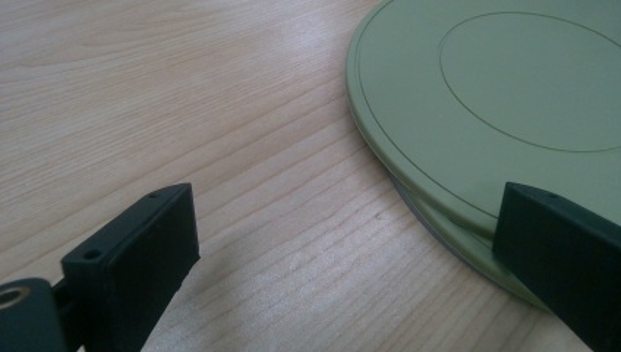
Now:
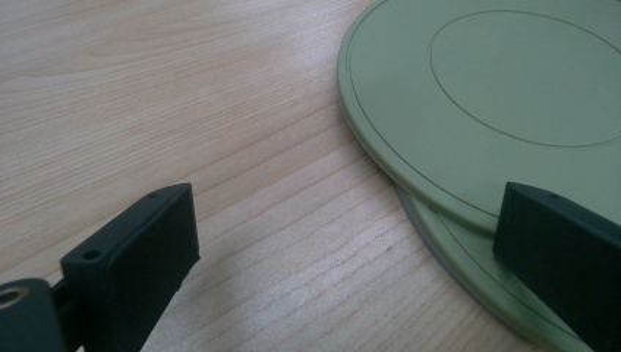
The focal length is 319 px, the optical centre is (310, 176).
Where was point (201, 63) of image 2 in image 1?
[193, 50]
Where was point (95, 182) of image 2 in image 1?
[95, 163]
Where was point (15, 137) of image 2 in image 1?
[13, 123]
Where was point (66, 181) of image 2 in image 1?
[66, 163]
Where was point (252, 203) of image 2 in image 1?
[247, 177]
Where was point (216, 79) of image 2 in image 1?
[208, 65]
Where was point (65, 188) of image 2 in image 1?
[65, 170]
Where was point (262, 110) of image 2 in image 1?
[254, 93]
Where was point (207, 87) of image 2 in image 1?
[200, 72]
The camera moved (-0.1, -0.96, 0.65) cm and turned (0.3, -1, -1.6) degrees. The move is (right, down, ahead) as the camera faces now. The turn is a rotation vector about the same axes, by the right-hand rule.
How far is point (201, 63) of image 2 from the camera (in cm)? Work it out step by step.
Match in image 1: (193, 50)
Lens distortion: small
With the camera's turn undone = (193, 50) rotated by (-0.3, 1, 1.6) degrees = (203, 50)
Shift in y = 50 − 63 = -13 px
Pixels from centre = 50 − 176 = -126 px
Depth = (focal length × move down − pixels from centre × move ahead) ÷ shift = (319 × (-0.96) − (-126) × 0.65) ÷ (-13) = (-306.24 − (-81.9)) ÷ (-13) = -224.34 ÷ (-13) = 17.3 cm
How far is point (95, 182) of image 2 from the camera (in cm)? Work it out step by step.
Match in image 1: (95, 163)
Lens distortion: small
With the camera's turn undone = (95, 163) rotated by (-0.3, 1, 1.6) degrees = (103, 159)
Shift in y = 159 − 182 = -23 px
Pixels from centre = 159 − 176 = -17 px
Depth = (focal length × move down − pixels from centre × move ahead) ÷ shift = (319 × (-0.96) − (-17) × 0.65) ÷ (-23) = (-306.24 − (-11.05)) ÷ (-23) = -295.19 ÷ (-23) = 12.8 cm
